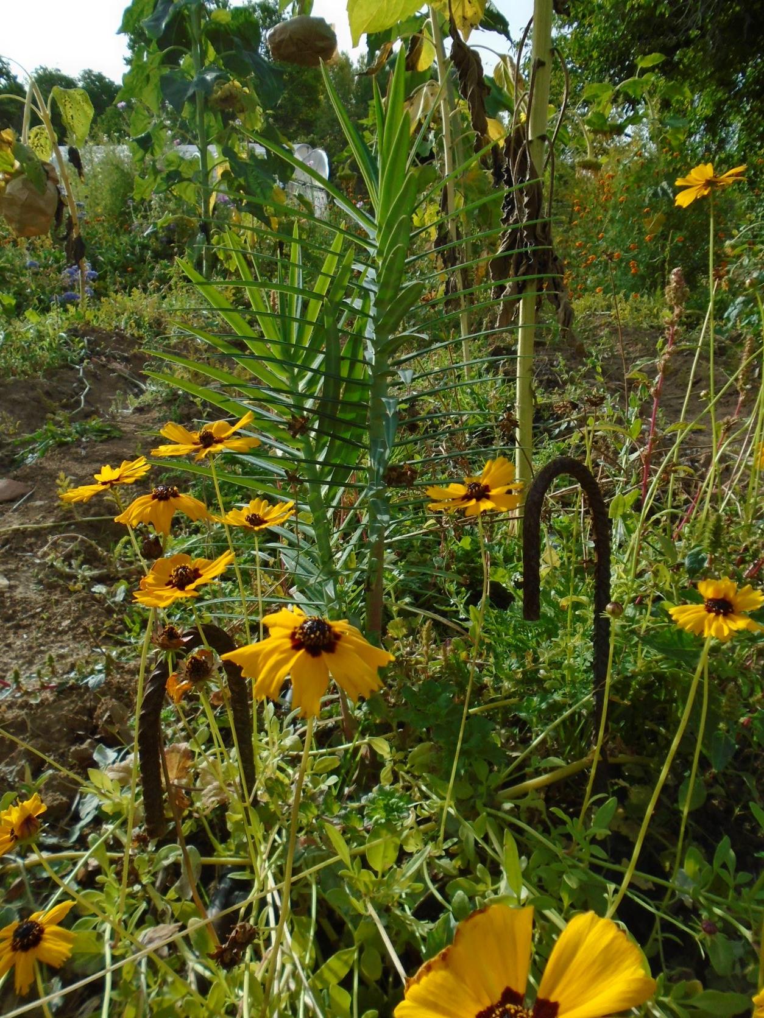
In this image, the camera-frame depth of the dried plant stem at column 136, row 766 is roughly 502 millimeters.
